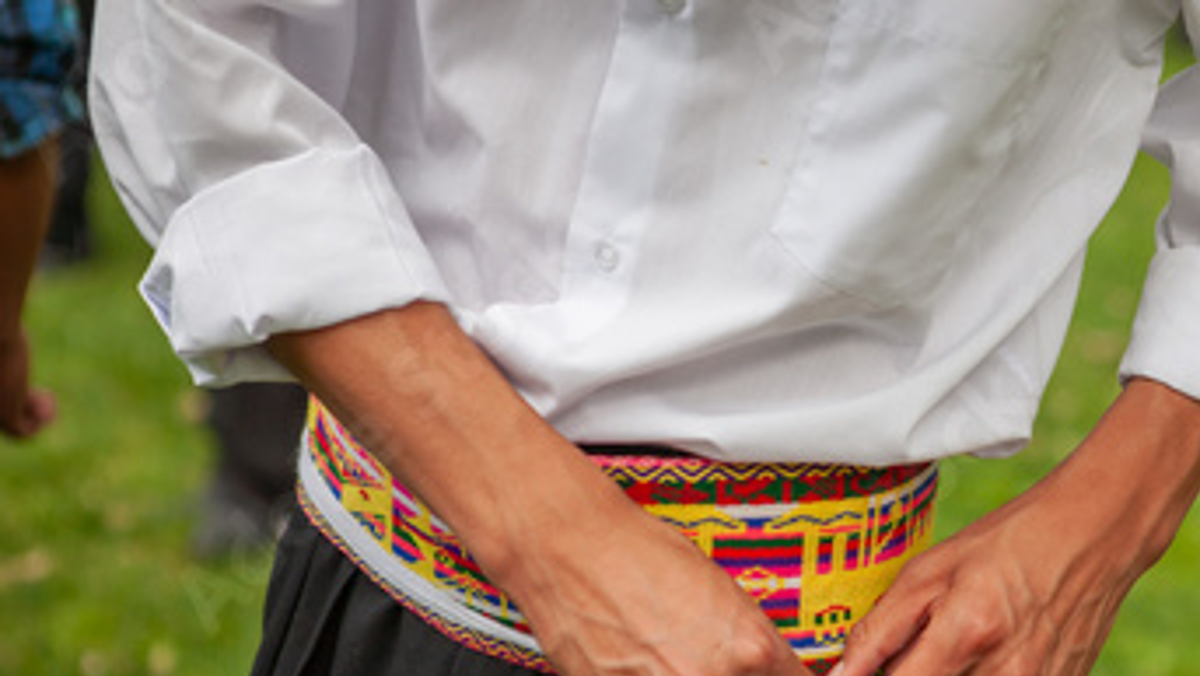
distance from the point at 708,597 to the shirt cuff at 285,260?
1) 1.05 m
2) 0.26 m
3) 0.52 m
2)
distance from the point at 152,71 to the point at 855,264?
1) 0.76 m
2) 0.36 m
2)
is the camera less than 0.8 m away from the shirt cuff at 285,260
1) No
2) Yes
1)
